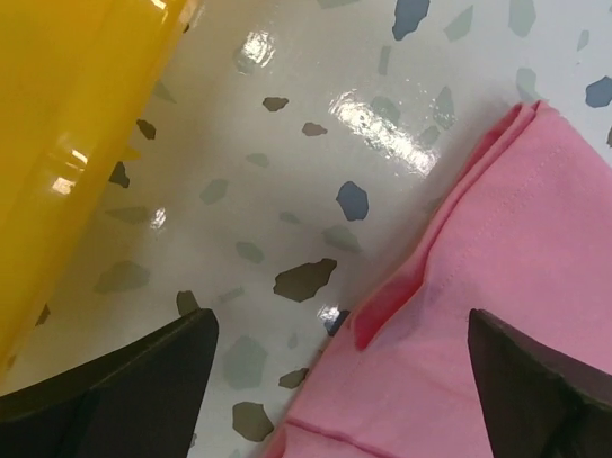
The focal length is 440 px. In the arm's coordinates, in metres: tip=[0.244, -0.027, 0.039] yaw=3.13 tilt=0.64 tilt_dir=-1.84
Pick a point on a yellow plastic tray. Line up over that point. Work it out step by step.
Yellow plastic tray: pixel (60, 69)
Spot straight below the gripper: (328, 289)
Gap right in the picture: about -0.086 m
Gap up in the picture: about 0.081 m
Picture right, in the arm's axes = (cos(yaw), sin(yaw)) = (cos(3.13), sin(3.13)) = (-1.000, 0.012)
Picture up, in the arm's axes = (-sin(yaw), cos(yaw)) = (-0.012, -1.000)
Move = gap right * picture right + gap up * picture up = -0.086 * (-1.000, 0.012) + 0.081 * (-0.012, -1.000) = (0.085, -0.082) m
Target = tip + move = (0.244, -0.027) + (0.085, -0.082) = (0.329, -0.109) m
Length of the move = sqrt(0.085^2 + (-0.082)^2) = 0.118 m
Already lined up (within 0.02 m)? 0.118 >= 0.02, so no
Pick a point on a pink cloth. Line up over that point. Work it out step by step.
Pink cloth: pixel (539, 240)
Spot straight below the gripper: (328, 289)
Gap right in the picture: about 0.094 m
Gap up in the picture: about 0.016 m
Picture right, in the arm's axes = (cos(yaw), sin(yaw)) = (cos(3.13), sin(3.13)) = (-1.000, 0.012)
Picture up, in the arm's axes = (-sin(yaw), cos(yaw)) = (-0.012, -1.000)
Move = gap right * picture right + gap up * picture up = 0.094 * (-1.000, 0.012) + 0.016 * (-0.012, -1.000) = (-0.094, -0.015) m
Target = tip + move = (0.244, -0.027) + (-0.094, -0.015) = (0.150, -0.042) m
Length of the move = sqrt((-0.094)^2 + (-0.015)^2) = 0.095 m
Already lined up (within 0.02 m)? 0.095 >= 0.02, so no
